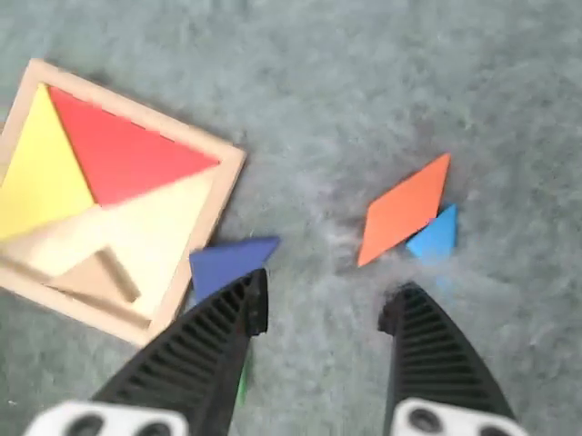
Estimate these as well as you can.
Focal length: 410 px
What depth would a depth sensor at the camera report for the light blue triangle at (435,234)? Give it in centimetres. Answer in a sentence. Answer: The depth of the light blue triangle at (435,234) is 22.3 cm.
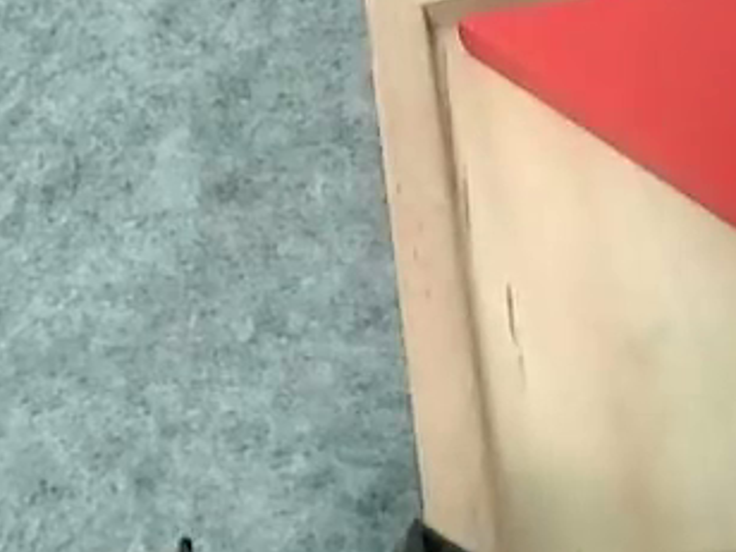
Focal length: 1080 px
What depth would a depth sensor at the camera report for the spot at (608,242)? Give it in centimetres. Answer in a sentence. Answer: The depth of the spot at (608,242) is 16.6 cm.
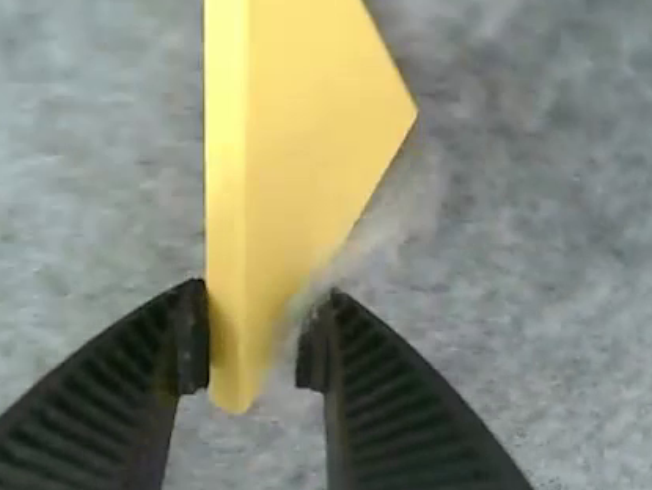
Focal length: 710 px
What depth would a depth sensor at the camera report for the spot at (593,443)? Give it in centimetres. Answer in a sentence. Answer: The depth of the spot at (593,443) is 19.3 cm.
